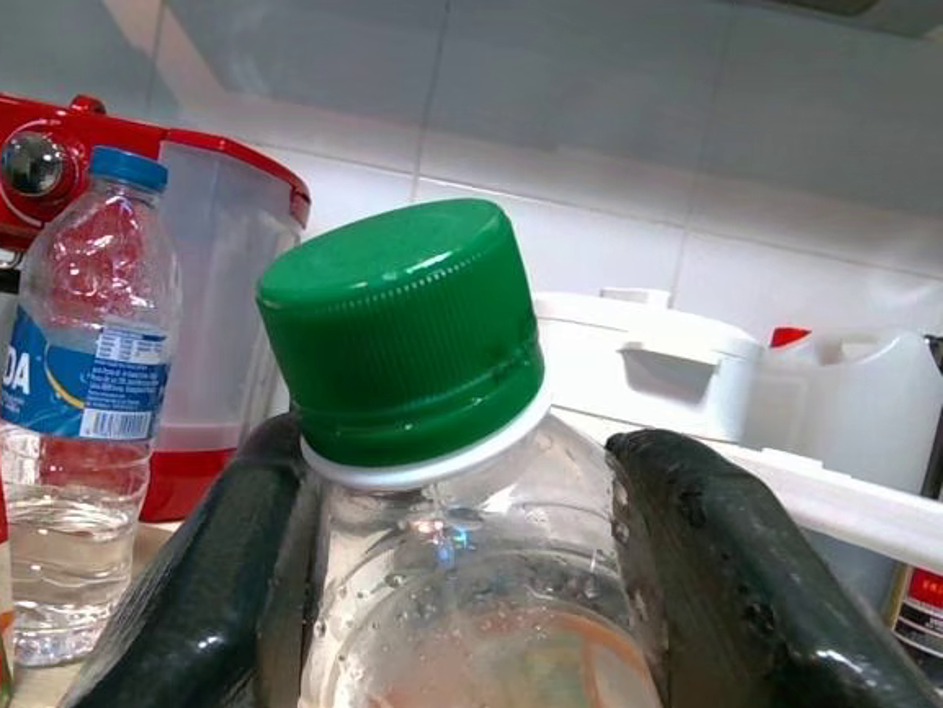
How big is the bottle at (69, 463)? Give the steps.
Real size: about 19.6 cm
Opposite edges: (33, 664), (126, 152)
Size in pixels = sqrt((126 - 33)^2 + (664 - 152)^2) = 520 px
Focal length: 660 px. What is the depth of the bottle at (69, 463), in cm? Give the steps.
Distance = focal length * real size / size in pixels = 660 * 19.6 / 520 = 24.9 cm
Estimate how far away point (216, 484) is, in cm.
7.5
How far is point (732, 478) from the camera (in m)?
0.072
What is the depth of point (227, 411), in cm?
47.9
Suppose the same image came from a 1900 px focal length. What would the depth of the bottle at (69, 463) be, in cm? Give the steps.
Distance = focal length * real size / size in pixels = 1900 * 19.6 / 520 = 71.6 cm
